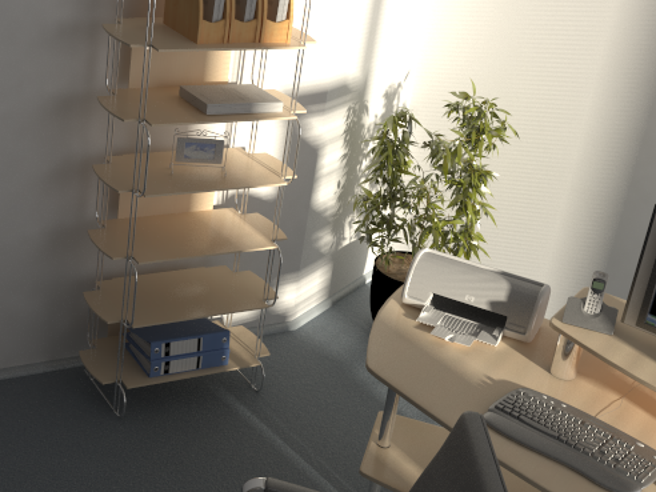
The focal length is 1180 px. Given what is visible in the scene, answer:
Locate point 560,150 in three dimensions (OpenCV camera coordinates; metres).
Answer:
(0.99, -0.41, 5.09)

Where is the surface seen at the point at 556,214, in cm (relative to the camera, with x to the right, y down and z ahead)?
(100, -14, 518)

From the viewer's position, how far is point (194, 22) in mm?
3814

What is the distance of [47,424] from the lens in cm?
415

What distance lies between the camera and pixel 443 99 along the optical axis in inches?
209

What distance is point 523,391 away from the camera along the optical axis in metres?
3.35

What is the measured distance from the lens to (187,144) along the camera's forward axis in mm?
4097

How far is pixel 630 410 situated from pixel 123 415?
1.81 metres

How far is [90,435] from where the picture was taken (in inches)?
163

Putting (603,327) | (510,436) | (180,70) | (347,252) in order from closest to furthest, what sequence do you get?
(510,436)
(603,327)
(180,70)
(347,252)

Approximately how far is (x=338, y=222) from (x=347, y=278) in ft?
1.28

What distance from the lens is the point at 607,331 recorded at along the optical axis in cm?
346

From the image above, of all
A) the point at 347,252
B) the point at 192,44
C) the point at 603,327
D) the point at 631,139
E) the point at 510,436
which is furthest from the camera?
the point at 347,252

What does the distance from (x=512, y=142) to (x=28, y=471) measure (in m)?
2.52

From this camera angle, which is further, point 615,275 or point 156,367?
point 615,275

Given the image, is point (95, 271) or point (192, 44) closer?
point (192, 44)

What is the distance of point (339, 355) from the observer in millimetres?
4924

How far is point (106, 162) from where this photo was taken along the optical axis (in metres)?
4.10

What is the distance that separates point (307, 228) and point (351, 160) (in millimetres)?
378

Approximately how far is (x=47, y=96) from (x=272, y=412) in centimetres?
143

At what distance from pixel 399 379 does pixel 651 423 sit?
0.72 meters

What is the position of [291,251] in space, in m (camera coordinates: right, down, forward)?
(-0.15, 0.02, 4.90)

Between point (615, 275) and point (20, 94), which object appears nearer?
point (20, 94)
